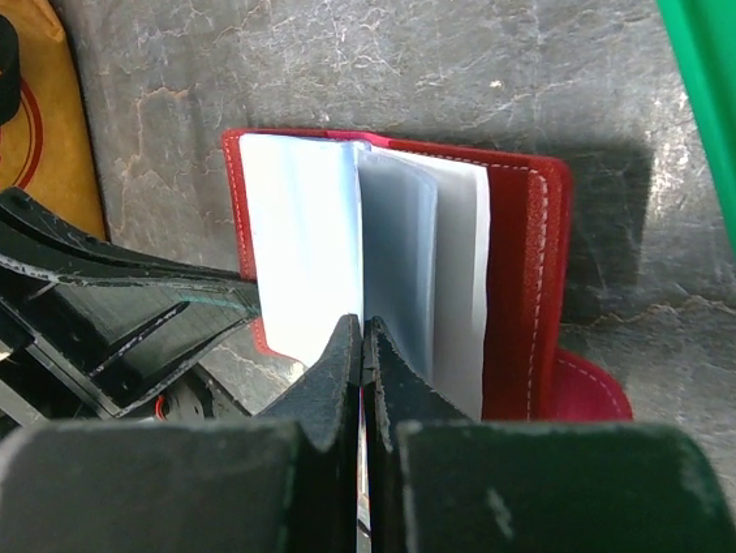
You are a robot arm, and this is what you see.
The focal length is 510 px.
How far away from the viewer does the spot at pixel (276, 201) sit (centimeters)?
It's 19.5cm away.

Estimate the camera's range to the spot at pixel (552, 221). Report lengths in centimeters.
Somewhere near 11.9cm.

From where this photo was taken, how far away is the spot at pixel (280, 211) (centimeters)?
19.5cm from the camera.

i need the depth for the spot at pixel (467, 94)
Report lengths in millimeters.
I'd say 133mm.

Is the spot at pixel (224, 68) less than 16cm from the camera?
No

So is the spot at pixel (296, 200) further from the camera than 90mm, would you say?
Yes

